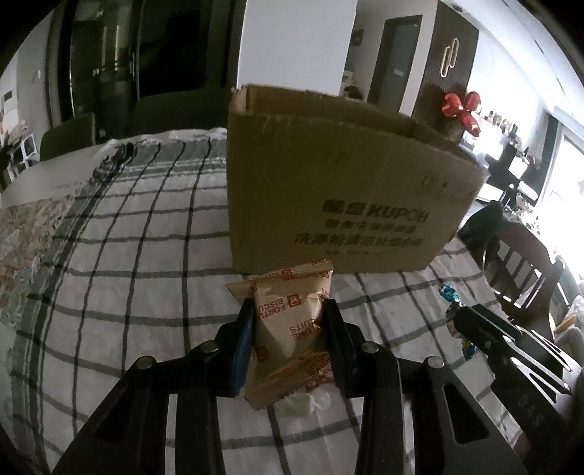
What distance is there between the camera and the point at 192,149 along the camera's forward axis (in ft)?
1.336

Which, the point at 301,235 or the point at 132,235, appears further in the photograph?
the point at 132,235

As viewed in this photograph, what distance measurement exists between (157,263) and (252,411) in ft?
0.555

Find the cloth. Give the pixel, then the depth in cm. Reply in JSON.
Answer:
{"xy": [128, 256], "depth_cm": 20.6}

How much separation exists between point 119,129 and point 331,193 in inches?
69.45

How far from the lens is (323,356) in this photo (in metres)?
0.106

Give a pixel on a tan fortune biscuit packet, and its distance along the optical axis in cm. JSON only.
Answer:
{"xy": [288, 322], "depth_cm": 10.4}

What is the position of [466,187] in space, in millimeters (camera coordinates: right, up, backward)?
(158, 54, -149)

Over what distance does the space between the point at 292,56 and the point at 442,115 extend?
1.940 m

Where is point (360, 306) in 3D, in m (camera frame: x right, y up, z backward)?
(0.068, -0.056, -0.205)

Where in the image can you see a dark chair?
(69, 139)

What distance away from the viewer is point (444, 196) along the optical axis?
0.156 m

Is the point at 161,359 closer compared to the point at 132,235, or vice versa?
the point at 161,359

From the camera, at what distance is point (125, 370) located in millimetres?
126

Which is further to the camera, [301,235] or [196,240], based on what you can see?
[196,240]

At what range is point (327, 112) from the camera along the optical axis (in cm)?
22.7

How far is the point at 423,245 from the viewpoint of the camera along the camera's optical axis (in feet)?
0.674

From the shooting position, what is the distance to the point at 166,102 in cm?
48.9

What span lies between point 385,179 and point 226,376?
149 millimetres

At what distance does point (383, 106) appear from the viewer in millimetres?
2430

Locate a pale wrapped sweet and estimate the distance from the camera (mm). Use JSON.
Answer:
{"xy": [303, 404], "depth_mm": 131}

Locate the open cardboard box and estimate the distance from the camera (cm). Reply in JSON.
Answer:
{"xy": [339, 197], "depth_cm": 15.3}
